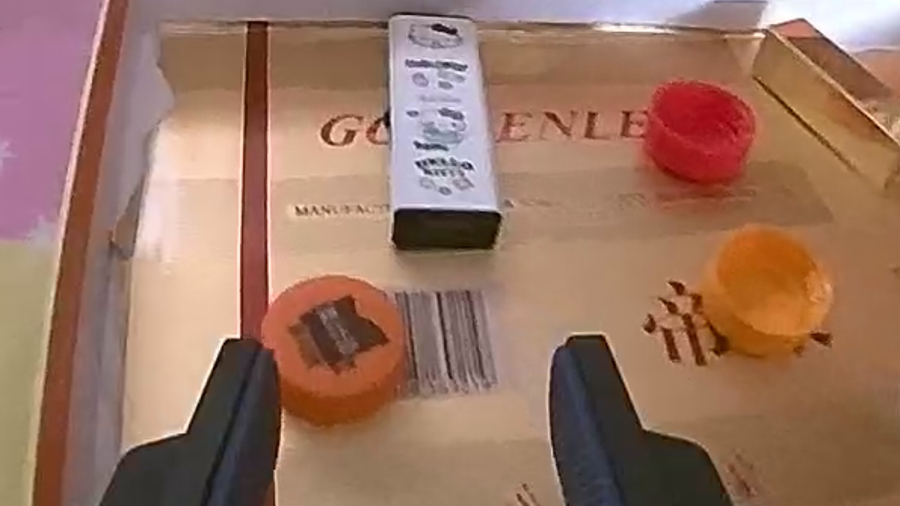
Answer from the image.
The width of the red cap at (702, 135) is 3.0 centimeters.
